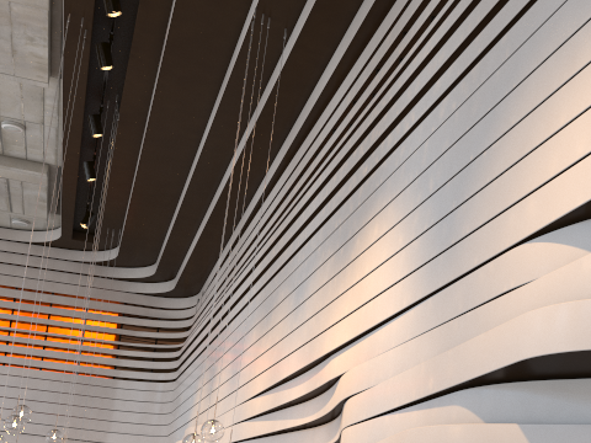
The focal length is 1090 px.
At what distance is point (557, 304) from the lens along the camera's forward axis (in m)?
3.57

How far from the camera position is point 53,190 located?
15676 millimetres

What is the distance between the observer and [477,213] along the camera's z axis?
474 centimetres

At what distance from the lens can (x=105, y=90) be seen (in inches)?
462

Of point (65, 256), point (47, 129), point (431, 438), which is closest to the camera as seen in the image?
point (431, 438)

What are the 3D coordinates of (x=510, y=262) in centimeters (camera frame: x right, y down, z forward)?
(85, 16, 427)

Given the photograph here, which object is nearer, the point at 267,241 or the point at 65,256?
the point at 267,241

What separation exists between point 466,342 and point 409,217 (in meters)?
1.53

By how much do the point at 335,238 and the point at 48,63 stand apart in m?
4.92

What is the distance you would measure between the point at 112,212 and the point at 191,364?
97.5 inches

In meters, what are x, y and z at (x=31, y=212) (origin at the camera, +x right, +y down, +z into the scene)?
(-3.90, -0.11, 16.42)

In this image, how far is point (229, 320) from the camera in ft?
39.2

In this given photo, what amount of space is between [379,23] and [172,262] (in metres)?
9.31

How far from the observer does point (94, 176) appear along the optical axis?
1364 cm

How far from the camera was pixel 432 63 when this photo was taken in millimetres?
5909

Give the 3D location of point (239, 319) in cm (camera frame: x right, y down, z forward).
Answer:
(-58, 101, 1122)

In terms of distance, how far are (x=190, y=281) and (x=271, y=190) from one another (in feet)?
18.2

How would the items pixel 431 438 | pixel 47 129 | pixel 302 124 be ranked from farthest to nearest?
pixel 47 129, pixel 302 124, pixel 431 438

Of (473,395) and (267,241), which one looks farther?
(267,241)

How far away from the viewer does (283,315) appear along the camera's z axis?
8802 millimetres

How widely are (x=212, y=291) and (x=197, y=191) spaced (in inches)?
97.4

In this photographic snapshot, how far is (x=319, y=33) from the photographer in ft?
27.6

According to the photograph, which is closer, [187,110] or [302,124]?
[302,124]
